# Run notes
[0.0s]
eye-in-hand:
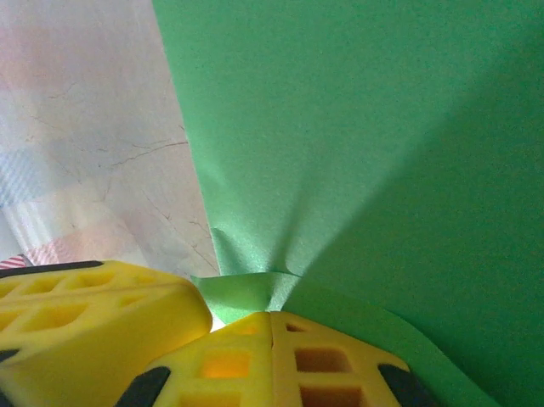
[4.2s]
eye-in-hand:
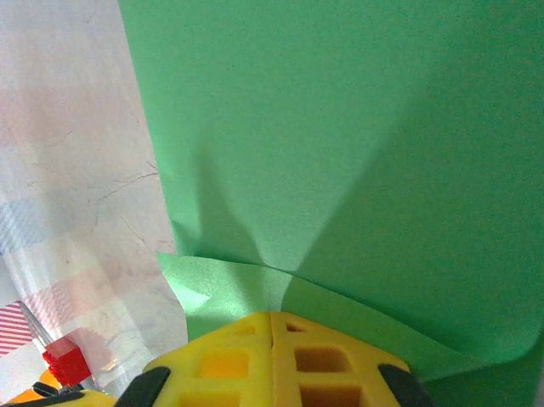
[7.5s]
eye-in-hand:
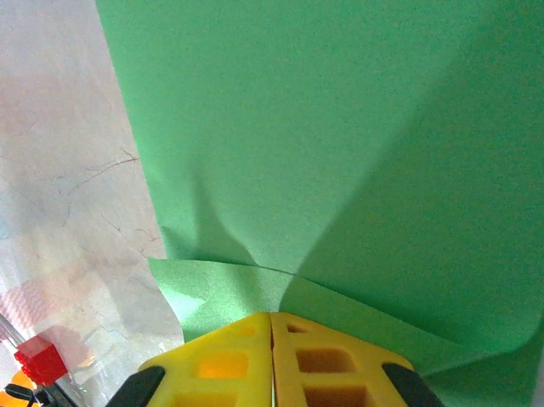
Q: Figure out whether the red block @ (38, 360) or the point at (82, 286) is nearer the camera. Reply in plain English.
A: The point at (82, 286) is closer to the camera.
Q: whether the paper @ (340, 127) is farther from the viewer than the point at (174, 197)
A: no
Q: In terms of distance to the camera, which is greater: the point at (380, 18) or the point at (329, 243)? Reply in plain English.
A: The point at (329, 243) sits farther back.
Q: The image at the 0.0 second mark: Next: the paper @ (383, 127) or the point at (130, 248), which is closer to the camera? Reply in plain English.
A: The paper @ (383, 127) sits closer.
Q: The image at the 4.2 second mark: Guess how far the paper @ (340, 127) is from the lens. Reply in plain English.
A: Maybe 6.1cm.
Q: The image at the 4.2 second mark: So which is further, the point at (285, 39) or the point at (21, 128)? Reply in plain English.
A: Farther: the point at (21, 128)
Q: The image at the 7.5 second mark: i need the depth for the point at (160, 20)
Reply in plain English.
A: It's roughly 7.9cm from the lens.
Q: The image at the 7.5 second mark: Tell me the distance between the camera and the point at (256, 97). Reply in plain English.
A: Depth: 7.0cm.
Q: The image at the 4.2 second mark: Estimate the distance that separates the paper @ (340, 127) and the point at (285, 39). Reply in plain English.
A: I'd say 2.0cm.
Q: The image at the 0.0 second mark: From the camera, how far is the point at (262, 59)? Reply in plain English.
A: 6.3cm or so.
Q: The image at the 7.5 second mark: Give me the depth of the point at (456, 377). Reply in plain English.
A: Approximately 6.4cm.
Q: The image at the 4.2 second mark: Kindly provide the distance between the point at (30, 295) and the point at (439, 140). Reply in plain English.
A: 51.5cm or so.
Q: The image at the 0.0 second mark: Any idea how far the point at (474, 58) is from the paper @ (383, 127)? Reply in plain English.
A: About 1.5cm.
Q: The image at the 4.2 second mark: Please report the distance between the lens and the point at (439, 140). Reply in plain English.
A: Around 5.1cm.
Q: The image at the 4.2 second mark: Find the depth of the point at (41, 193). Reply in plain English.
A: Its depth is about 22.0cm.
